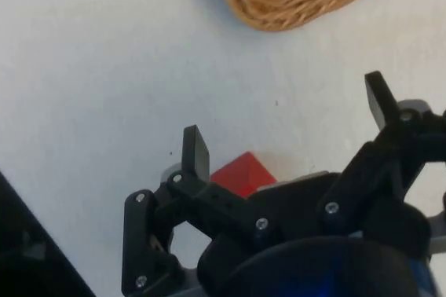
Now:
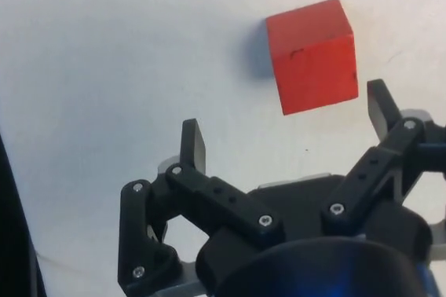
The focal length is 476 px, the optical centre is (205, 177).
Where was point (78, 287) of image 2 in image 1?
out of view
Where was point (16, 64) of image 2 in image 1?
[79, 244]
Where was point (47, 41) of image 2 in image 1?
[91, 227]
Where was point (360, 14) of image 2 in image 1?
[270, 155]
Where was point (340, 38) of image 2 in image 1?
[243, 187]
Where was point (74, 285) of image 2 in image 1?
out of view
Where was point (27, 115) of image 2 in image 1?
[98, 271]
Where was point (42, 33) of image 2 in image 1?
[86, 224]
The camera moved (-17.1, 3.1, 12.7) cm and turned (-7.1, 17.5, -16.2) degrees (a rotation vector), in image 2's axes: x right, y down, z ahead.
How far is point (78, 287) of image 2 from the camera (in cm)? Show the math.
In image 1: out of view, so can't triangulate
Depth by eye ≈ 56.6 cm
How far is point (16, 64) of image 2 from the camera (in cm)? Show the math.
In image 1: (79, 244)
Lens distortion: small
Without the rotation = (79, 244) rotated by (7.1, -17.5, 16.2) degrees = (-101, 125)
Disparity in x = -101 - 16 = -117 px
Pixels from centre = -101 - 205 = -306 px
Depth = (focal length * move right - pixels from centre * move ahead) / disparity = (476 * (-17.1) - (-306) * 12.7) / (-117) = (-8139.6 - (-3886.2)) / (-117) = -4253.4 / (-117) = 36.4 cm
